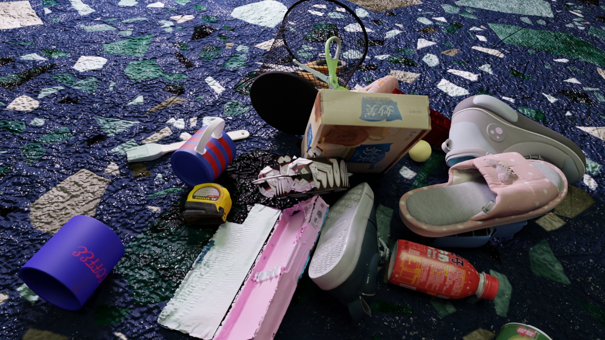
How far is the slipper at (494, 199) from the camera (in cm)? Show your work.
Edges: (399, 210), (566, 177)
True size parallel to the image plane: about 24.4 cm
Apparent size = sqrt((566 - 399)^2 + (210 - 177)^2) = 170 px
Focal length: about 430 px
Depth = focal length * true size / apparent size = 430 * 24.4 / 170 = 61.7 cm
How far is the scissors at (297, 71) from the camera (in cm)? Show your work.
Edges: (260, 68), (345, 68)
True size parallel to the image plane: about 19.5 cm
Apparent size = 345 - 260 = 85 px
Depth = focal length * true size / apparent size = 430 * 19.5 / 85 = 98.6 cm
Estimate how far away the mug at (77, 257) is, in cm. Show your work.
Edges: (41, 297), (110, 228)
True size parallel to the image plane: about 12.0 cm
Apparent size = sqrt((110 - 41)^2 + (297 - 228)^2) = 98 px
Depth = focal length * true size / apparent size = 430 * 12.0 / 98 = 52.7 cm
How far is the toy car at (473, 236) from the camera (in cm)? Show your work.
Edges: (430, 243), (524, 226)
True size parallel to the image plane: about 14.3 cm
Apparent size = sqrt((524 - 430)^2 + (243 - 226)^2) = 96 px
Depth = focal length * true size / apparent size = 430 * 14.3 / 96 = 64.1 cm
